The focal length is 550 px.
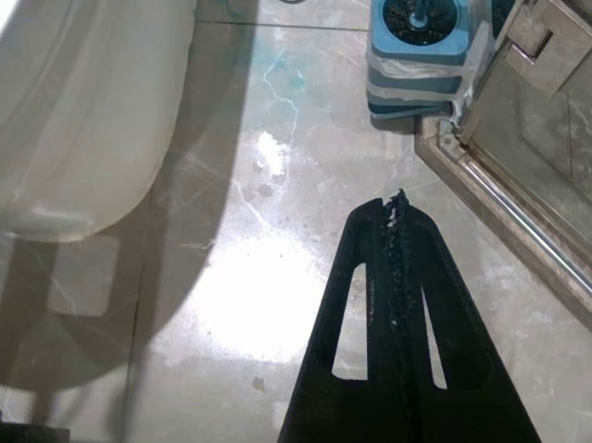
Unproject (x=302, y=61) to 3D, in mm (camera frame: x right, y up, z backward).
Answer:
(11, 217, -760)

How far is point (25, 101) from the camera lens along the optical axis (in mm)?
381

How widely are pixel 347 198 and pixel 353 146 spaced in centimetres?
7.2

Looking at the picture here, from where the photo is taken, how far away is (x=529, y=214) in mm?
621

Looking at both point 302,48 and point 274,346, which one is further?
point 302,48

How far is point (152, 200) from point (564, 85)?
49.7 centimetres

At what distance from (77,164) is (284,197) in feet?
0.848

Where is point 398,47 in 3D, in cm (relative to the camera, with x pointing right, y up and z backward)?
(10.6, 17.8, -56.7)

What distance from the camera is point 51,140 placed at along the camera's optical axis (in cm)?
47.2

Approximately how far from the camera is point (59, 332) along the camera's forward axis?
68.6 cm

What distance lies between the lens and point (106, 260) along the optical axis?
70.7 centimetres

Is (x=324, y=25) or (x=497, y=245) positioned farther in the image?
(x=324, y=25)

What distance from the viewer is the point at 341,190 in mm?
706

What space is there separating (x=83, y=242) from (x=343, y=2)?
477 millimetres

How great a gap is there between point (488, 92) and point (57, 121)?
0.386 m

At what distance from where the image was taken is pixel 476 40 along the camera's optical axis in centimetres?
53.6

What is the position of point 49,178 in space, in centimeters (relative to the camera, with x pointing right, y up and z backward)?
(-21.7, 3.8, -50.8)

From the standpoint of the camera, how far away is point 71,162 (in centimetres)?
52.4

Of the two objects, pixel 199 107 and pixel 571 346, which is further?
pixel 199 107

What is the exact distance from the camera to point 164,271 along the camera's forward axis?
696mm

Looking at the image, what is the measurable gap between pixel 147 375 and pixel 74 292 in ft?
0.459
